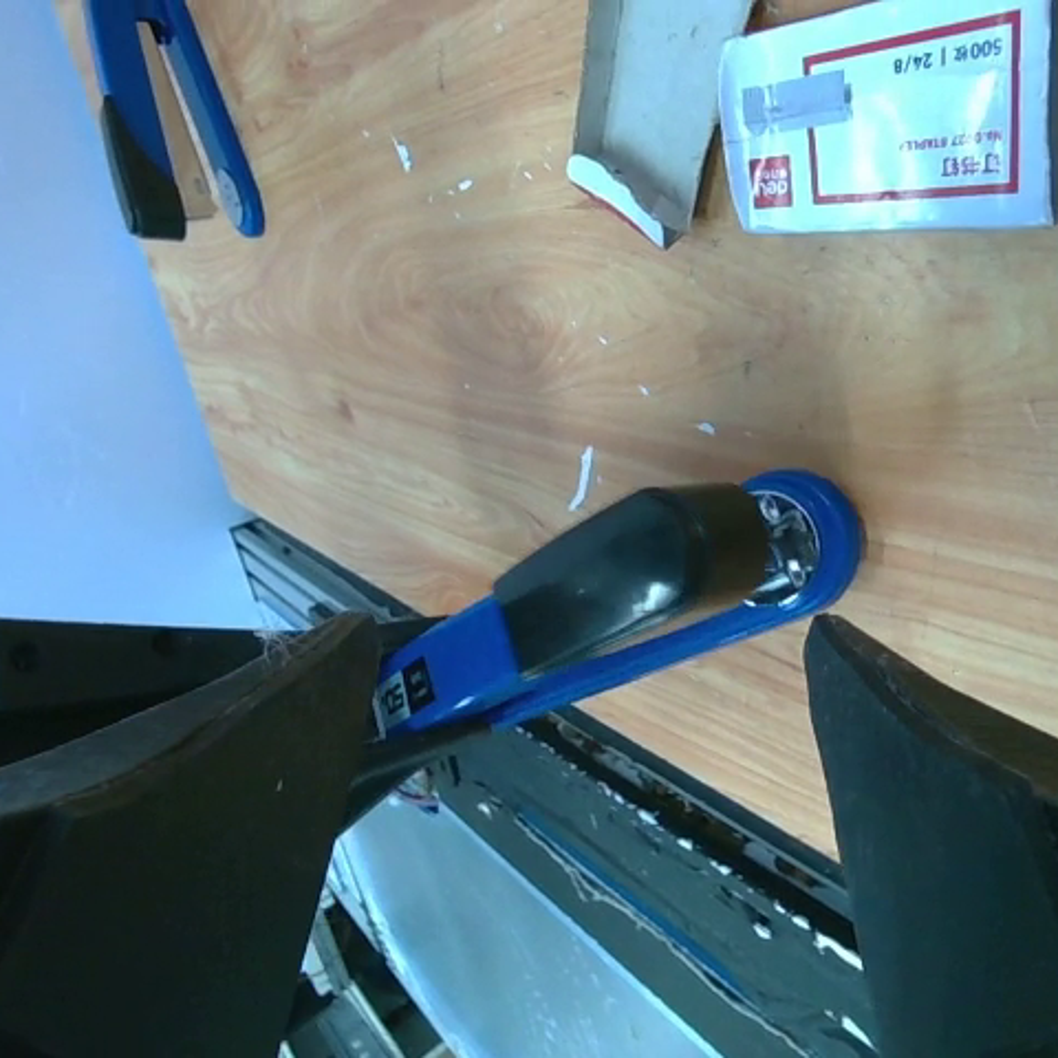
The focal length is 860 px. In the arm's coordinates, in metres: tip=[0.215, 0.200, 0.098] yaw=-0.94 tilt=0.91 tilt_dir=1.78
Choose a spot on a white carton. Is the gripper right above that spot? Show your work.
White carton: at (880, 115)
Spot straight below the gripper: (720, 569)
Error right in the image ≈ -0.005 m, ignoring height (the point only appears right of the landing spot because of the viewpoint)
Error up in the image ≈ 0.078 m
Image right, in the arm's axes = (cos(yaw), sin(yaw)) = (cos(-0.94), sin(-0.94)) = (0.590, -0.808)
Image up, in the arm's axes = (-sin(yaw), cos(yaw)) = (0.808, 0.590)
Move = error right × image right + error up × image up = -0.005 × (0.590, -0.808) + 0.078 × (0.808, 0.590) = (0.060, 0.050) m
Goal = tip + move = (0.215, 0.200) + (0.060, 0.050) = (0.275, 0.250) m
Distance to move = √(0.060² + 0.050²) = 0.078 m
Lined up (within 0.02 m)? 0.078 ≥ 0.02, so no
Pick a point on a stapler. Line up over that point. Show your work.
Stapler: at (159, 177)
Spot straight below the gripper: (720, 569)
Error right in the image ≈ -0.391 m
Error up in the image ≈ 0.028 m
Image right, in the arm's axes = (cos(yaw), sin(yaw)) = (cos(-0.94), sin(-0.94)) = (0.590, -0.808)
Image up, in the arm's axes = (-sin(yaw), cos(yaw)) = (0.808, 0.590)
Move = error right × image right + error up × image up = -0.391 × (0.590, -0.808) + 0.028 × (0.808, 0.590) = (-0.208, 0.332) m
Goal = tip + move = (0.215, 0.200) + (-0.208, 0.332) = (0.007, 0.532) m
Distance to move = √((-0.208)² + 0.332²) = 0.392 m
Already lined up (within 0.02 m)? 0.392 ≥ 0.02, so no
